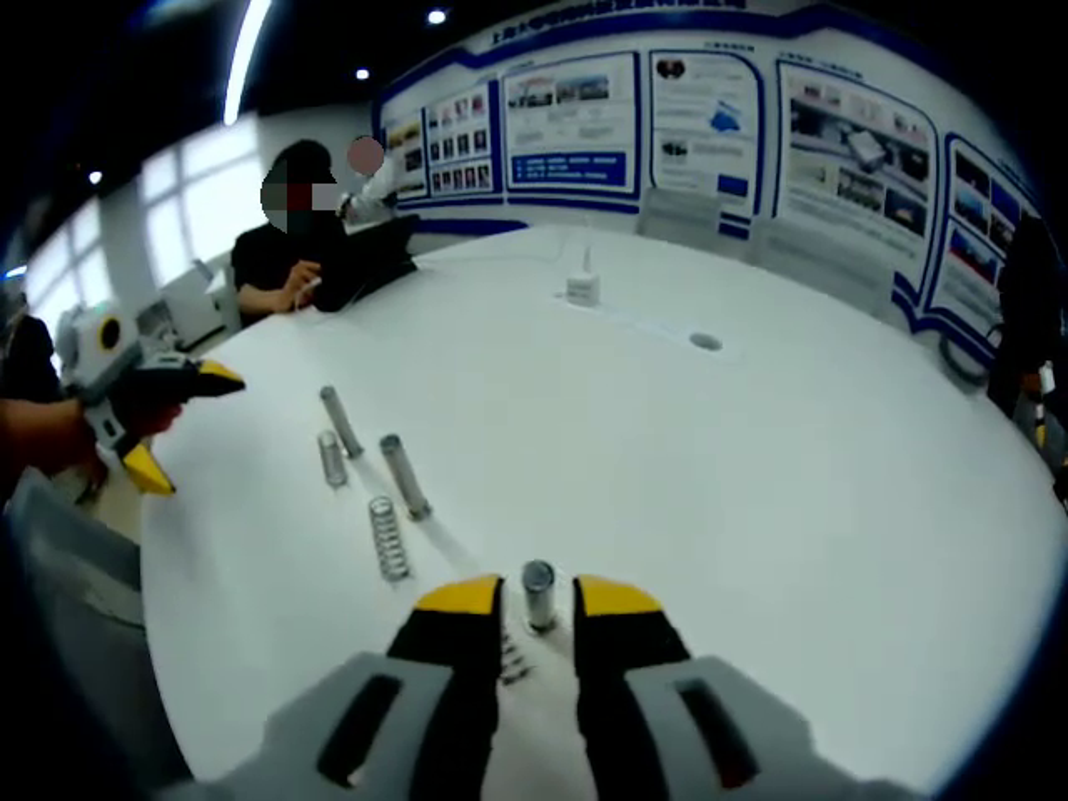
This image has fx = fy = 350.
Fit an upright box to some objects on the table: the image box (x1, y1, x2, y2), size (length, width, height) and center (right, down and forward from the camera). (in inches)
1. metal cylinder: [522, 561, 556, 634], [0.4, 0.4, 2.2], [0.1, 3.2, 4.9] in
2. metal cylinder: [380, 434, 432, 521], [0.5, 0.4, 2.2], [-2.7, 1.8, 7.0] in

